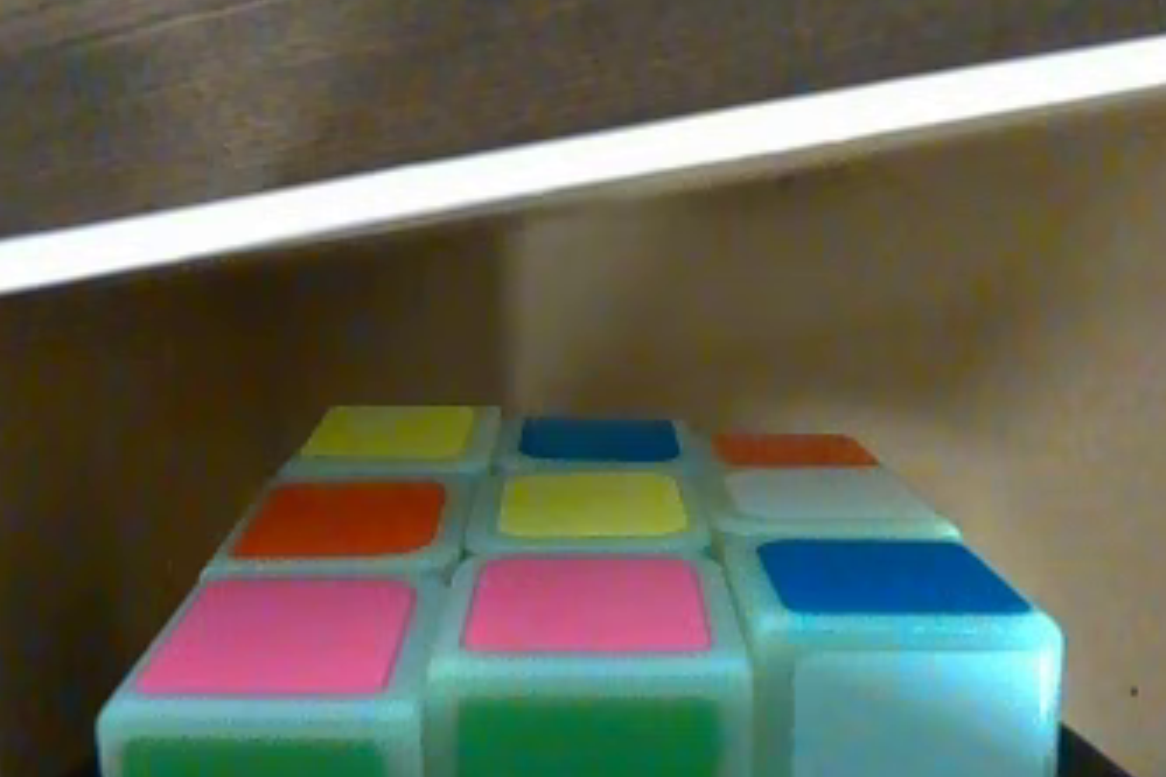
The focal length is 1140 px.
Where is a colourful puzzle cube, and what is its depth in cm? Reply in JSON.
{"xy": [586, 673], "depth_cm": 6.4}
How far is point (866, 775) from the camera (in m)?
0.066
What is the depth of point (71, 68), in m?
0.169
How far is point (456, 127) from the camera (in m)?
0.172
